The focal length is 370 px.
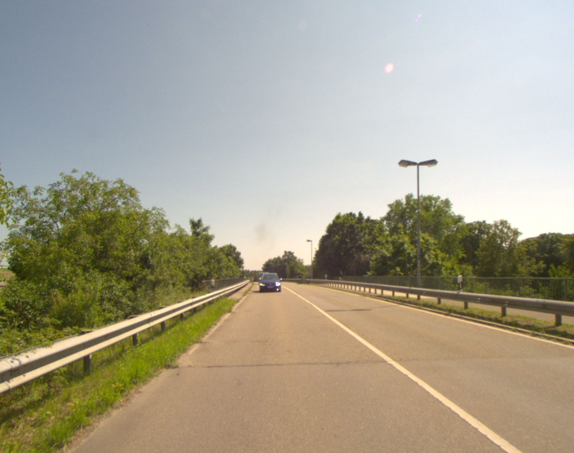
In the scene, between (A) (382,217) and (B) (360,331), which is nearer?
(B) (360,331)

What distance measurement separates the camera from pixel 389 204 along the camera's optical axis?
77949 mm

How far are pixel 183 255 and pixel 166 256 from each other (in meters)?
0.92

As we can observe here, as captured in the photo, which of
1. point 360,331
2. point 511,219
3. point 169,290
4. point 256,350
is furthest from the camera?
point 511,219

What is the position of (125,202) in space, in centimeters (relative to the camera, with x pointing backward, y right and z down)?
(-1834, -801, -116)

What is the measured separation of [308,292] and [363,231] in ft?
126

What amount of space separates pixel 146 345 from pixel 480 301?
37.3ft

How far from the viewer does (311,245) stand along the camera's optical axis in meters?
54.5

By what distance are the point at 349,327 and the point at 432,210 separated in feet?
208

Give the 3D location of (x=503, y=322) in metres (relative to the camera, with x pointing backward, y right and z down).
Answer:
(-9.15, 5.33, 2.38)

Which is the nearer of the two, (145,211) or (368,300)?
(368,300)

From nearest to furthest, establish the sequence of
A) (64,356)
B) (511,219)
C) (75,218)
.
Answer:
1. (64,356)
2. (75,218)
3. (511,219)

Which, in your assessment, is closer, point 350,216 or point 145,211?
point 145,211

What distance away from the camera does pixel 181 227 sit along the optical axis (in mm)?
20449

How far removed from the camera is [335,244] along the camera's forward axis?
58.5 m

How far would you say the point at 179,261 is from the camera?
18324 mm

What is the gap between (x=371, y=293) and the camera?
19.5 meters

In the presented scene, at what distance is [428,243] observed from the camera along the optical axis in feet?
131

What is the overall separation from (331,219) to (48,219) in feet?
161

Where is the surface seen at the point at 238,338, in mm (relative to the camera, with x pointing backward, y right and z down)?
(-9140, -1233, 2855)

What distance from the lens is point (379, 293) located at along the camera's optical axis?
19.3 meters

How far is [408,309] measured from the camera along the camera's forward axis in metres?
12.3

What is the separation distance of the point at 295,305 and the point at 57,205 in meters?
11.6
